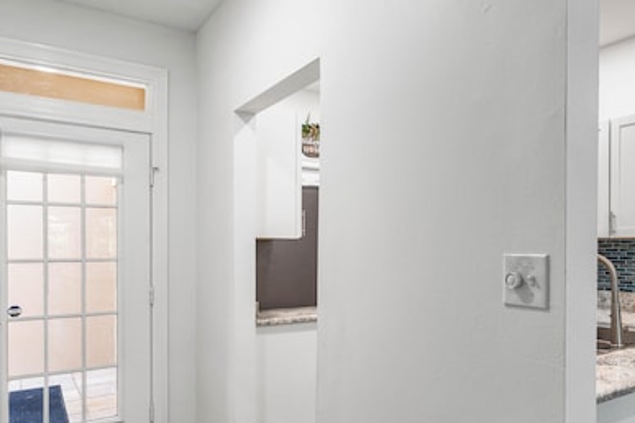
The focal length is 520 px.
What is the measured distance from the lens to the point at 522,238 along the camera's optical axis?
1161 mm

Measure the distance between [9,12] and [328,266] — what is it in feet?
7.78

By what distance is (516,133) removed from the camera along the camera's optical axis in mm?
1192

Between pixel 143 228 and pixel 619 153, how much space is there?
114 inches

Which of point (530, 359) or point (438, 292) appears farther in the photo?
point (438, 292)

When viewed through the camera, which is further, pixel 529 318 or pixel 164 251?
pixel 164 251

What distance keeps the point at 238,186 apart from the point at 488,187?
1.80 meters

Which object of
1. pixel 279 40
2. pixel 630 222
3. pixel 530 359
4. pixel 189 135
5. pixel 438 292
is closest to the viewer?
pixel 530 359

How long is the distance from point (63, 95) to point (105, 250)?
90 centimetres

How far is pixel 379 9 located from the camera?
172 cm

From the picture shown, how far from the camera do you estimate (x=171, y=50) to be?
350 cm

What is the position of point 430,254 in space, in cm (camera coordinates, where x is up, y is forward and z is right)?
(-13, 146, 33)

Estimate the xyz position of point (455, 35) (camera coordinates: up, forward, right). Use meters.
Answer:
(0.46, 1.40, 0.37)

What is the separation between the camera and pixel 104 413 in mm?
3145

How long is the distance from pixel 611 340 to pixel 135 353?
2.64 metres

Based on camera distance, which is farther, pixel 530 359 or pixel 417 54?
pixel 417 54

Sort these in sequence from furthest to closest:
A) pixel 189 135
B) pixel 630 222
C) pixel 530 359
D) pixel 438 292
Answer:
1. pixel 189 135
2. pixel 630 222
3. pixel 438 292
4. pixel 530 359

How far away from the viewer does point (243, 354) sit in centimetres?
280

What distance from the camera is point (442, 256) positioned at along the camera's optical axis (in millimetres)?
1417

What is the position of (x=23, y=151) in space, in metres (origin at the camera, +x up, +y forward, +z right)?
(0.31, 3.08, -1.56)

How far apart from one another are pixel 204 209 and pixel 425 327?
6.95 ft

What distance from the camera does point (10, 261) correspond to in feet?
9.86

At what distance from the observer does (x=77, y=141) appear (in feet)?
10.5
